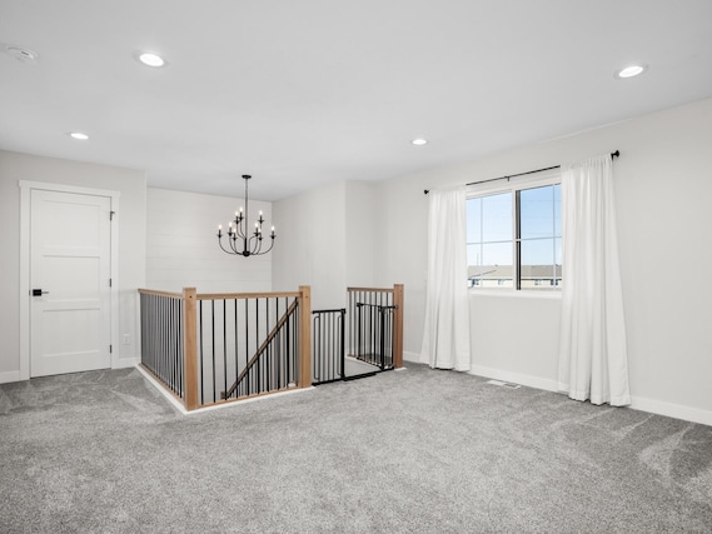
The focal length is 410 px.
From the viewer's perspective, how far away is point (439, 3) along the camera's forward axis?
2085mm

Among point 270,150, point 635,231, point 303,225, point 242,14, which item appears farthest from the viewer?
point 303,225

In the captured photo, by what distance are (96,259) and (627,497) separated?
5622mm

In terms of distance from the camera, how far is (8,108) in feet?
11.2

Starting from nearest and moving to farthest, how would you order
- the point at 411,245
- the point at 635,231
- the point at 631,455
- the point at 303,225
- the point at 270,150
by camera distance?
the point at 631,455
the point at 635,231
the point at 270,150
the point at 411,245
the point at 303,225

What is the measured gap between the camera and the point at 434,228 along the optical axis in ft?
16.9

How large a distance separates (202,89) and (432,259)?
3218 mm

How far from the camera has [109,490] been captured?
7.32 ft

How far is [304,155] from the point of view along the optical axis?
4.76 metres

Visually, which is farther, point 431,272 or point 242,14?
point 431,272

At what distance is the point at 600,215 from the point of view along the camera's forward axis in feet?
12.1

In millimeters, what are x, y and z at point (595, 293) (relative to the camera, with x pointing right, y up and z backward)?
(2178, -238, -3697)

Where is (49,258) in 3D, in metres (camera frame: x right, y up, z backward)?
(-3.54, 0.10, -4.79)

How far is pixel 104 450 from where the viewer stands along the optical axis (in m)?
2.73

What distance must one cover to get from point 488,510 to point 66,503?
2.14 m

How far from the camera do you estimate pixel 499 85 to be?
2987 mm

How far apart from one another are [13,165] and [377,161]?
13.4ft

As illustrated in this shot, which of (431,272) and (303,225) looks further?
(303,225)

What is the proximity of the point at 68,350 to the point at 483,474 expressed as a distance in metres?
4.86

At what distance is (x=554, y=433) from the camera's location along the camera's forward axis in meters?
3.01

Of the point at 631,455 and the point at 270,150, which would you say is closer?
the point at 631,455

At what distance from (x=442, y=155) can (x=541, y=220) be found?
1.32 m

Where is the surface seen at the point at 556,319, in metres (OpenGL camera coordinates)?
(2.03, -0.53, -4.11)
